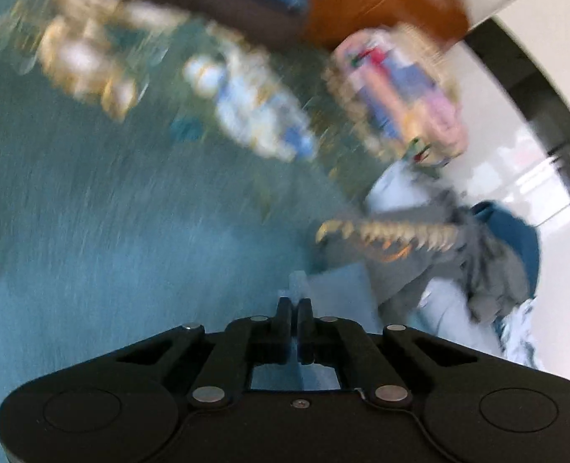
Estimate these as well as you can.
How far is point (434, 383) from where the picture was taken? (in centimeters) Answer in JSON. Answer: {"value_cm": 5.9}
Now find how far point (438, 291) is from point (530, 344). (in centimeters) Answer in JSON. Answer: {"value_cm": 31.5}
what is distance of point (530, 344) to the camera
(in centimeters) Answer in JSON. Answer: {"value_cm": 41.9}
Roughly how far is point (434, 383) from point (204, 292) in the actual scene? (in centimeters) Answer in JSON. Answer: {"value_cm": 13.6}
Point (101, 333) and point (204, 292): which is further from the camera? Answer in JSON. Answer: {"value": "point (204, 292)"}
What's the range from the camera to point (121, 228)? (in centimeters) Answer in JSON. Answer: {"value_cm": 15.1}
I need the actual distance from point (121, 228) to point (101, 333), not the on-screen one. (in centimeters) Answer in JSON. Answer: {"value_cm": 5.8}
